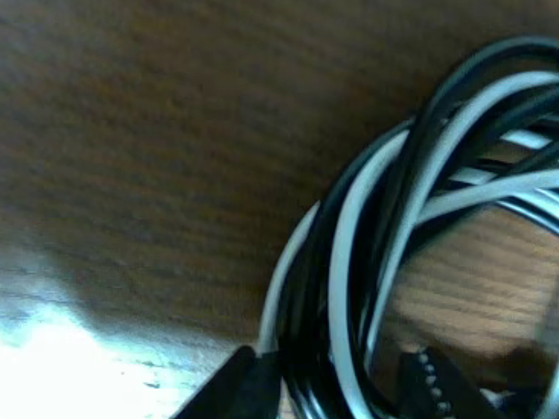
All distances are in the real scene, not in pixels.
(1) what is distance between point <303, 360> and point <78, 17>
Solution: around 6.8cm
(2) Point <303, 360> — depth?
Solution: around 9.1cm
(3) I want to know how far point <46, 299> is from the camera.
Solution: around 9.2cm
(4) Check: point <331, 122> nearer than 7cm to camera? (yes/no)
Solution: no
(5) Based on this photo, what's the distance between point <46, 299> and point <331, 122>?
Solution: around 6.0cm
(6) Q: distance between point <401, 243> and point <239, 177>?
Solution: around 3.2cm
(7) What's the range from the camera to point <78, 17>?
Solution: around 7.8cm
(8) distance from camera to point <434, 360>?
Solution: around 8.5cm
